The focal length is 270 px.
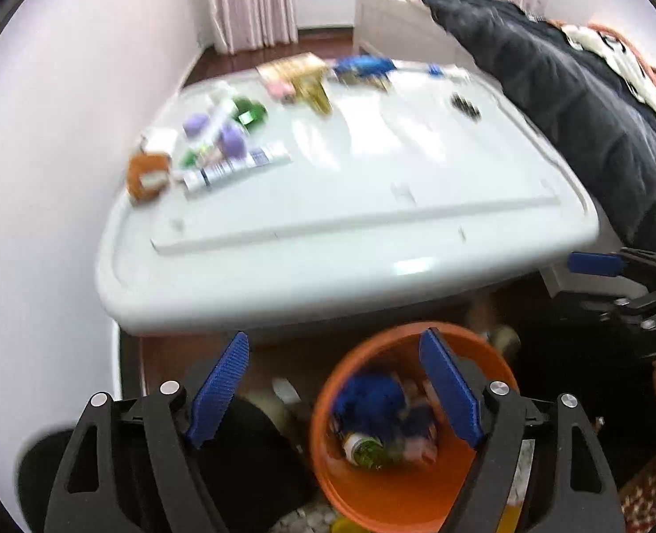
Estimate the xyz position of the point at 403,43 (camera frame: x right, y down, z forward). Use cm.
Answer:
(27.6, -83.8, 73.5)

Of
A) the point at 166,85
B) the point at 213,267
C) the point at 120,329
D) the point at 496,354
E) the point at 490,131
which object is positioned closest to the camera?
the point at 213,267

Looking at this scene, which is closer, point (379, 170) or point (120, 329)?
point (379, 170)

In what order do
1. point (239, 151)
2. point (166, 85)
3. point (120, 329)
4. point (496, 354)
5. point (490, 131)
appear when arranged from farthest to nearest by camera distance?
point (166, 85)
point (120, 329)
point (490, 131)
point (239, 151)
point (496, 354)

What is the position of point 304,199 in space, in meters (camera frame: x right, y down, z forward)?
(-0.022, -0.061, 0.240)

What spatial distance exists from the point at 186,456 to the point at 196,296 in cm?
16.1

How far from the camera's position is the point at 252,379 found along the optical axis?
1.636 feet

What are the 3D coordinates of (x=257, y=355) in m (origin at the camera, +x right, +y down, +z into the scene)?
(-0.145, 0.182, 0.523)

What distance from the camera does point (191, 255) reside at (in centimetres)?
21.2

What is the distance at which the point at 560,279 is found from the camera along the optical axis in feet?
1.34

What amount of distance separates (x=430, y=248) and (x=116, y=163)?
2.408ft

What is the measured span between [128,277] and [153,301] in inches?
1.71

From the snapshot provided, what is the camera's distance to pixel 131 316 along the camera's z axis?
0.19 m

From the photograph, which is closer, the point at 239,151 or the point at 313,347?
the point at 239,151

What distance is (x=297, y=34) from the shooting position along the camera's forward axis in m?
1.39

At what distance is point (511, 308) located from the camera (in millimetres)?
522

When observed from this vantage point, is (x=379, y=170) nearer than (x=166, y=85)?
Yes

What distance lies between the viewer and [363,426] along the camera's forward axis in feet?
1.15

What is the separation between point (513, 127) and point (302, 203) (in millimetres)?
384

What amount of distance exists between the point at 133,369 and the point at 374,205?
1.913 feet

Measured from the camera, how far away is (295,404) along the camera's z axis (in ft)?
1.50

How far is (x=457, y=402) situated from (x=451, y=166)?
0.881 ft

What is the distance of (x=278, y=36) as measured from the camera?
1338 mm
